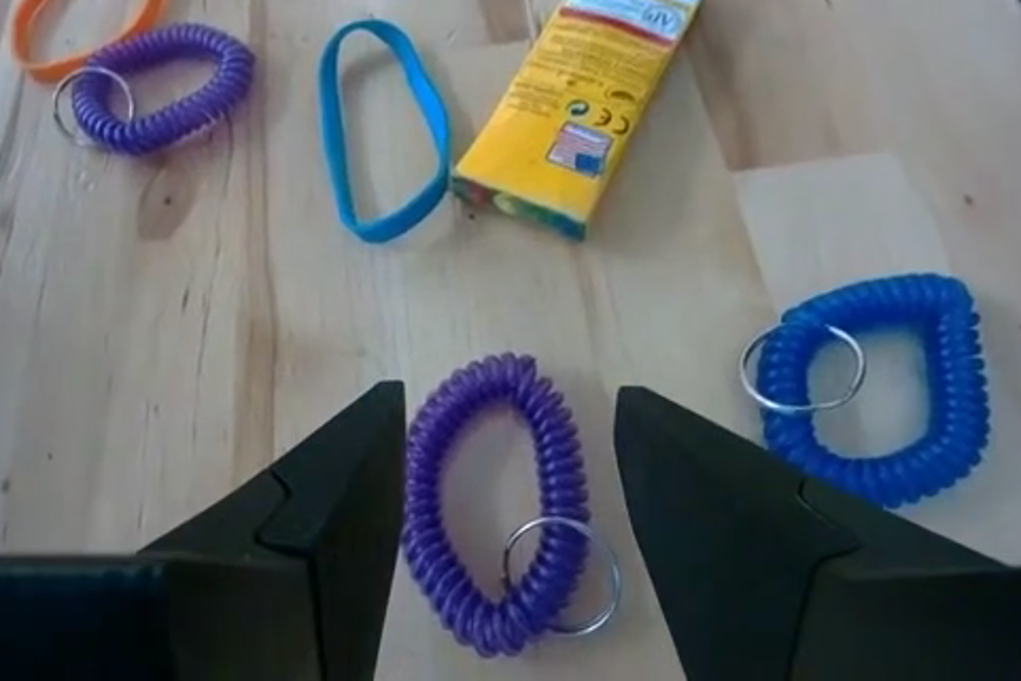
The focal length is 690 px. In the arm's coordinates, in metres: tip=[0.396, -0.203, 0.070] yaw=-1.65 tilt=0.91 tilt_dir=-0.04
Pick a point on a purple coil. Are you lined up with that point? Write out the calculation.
Purple coil: at (491, 626)
Where the gripper would land if it went straight down: (503, 508)
Error right in the image ≈ -0.003 m
Error up in the image ≈ -0.024 m
Image right, in the arm's axes = (cos(yaw), sin(yaw)) = (cos(-1.65), sin(-1.65)) = (-0.079, -0.997)
Image up, in the arm's axes = (-sin(yaw), cos(yaw)) = (0.997, -0.079)
Move = error right · image right + error up · image up = -0.003 · (-0.079, -0.997) + (-0.024) · (0.997, -0.079) = (-0.024, 0.005) m
Target = tip + move = (0.396, -0.203) + (-0.024, 0.005) = (0.372, -0.198) m
Length of the move = √((-0.024)² + 0.005²) = 0.025 m
Lined up (within 0.02 m)? 0.025 ≥ 0.02, so no
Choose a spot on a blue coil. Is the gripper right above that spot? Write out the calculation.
Blue coil: at (920, 302)
Where the gripper would land if it went straight down: (503, 508)
Error right in the image ≈ 0.093 m
Error up in the image ≈ 0.038 m
Image right, in the arm's axes = (cos(yaw), sin(yaw)) = (cos(-1.65), sin(-1.65)) = (-0.079, -0.997)
Image up, in the arm's axes = (-sin(yaw), cos(yaw)) = (0.997, -0.079)
Move = error right · image right + error up · image up = 0.093 · (-0.079, -0.997) + 0.038 · (0.997, -0.079) = (0.031, -0.096) m
Target = tip + move = (0.396, -0.203) + (0.031, -0.096) = (0.427, -0.299) m
Length of the move = √(0.031² + (-0.096)²) = 0.101 m
Lined up (within 0.02 m)? 0.101 ≥ 0.02, so no
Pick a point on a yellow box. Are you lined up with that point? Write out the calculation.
Yellow box: at (542, 158)
Where the gripper would land if it went straight down: (503, 508)
Error right in the image ≈ 0.013 m
Error up in the image ≈ 0.080 m
Image right, in the arm's axes = (cos(yaw), sin(yaw)) = (cos(-1.65), sin(-1.65)) = (-0.079, -0.997)
Image up, in the arm's axes = (-sin(yaw), cos(yaw)) = (0.997, -0.079)
Move = error right · image right + error up · image up = 0.013 · (-0.079, -0.997) + 0.080 · (0.997, -0.079) = (0.079, -0.019) m
Target = tip + move = (0.396, -0.203) + (0.079, -0.019) = (0.475, -0.222) m
Length of the move = √(0.079² + (-0.019)²) = 0.081 m
Lined up (within 0.02 m)? 0.081 ≥ 0.02, so no
